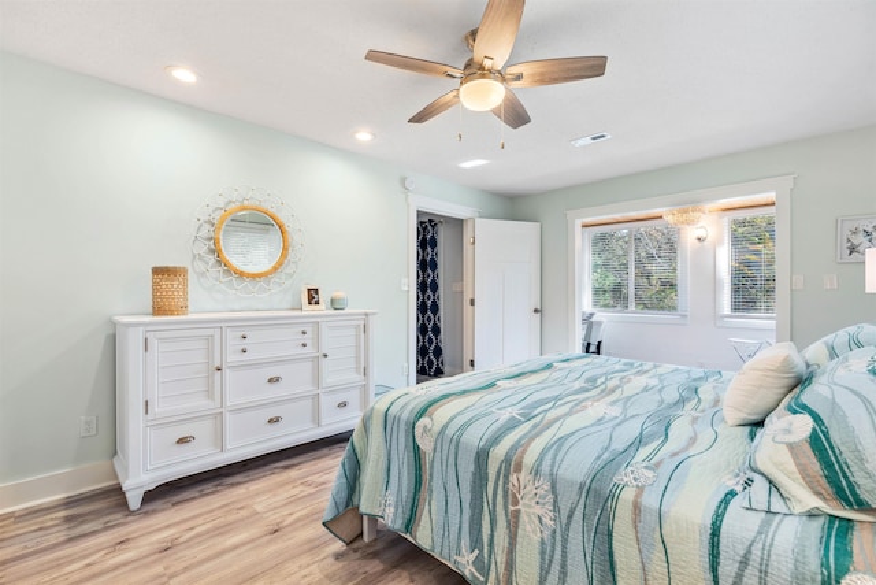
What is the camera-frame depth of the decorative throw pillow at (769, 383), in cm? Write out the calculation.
Opposite edges: (796, 347), (725, 421)
Real size across the view: about 35.0 cm
Size in the image = sqrt((796 - 725)^2 + (421 - 347)^2) = 103 px
Focal length: about 410 px
Distance from the camera = focal length * real size / size in the image = 410 * 35.0 / 103 = 139.3 cm
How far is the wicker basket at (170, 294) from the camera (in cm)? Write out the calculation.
Opposite edges: (169, 266), (169, 316)
Real size across the view: about 29.5 cm
Size in the image = 316 - 266 = 50 px
Distance from the camera = focal length * real size / size in the image = 410 * 29.5 / 50 = 241.9 cm
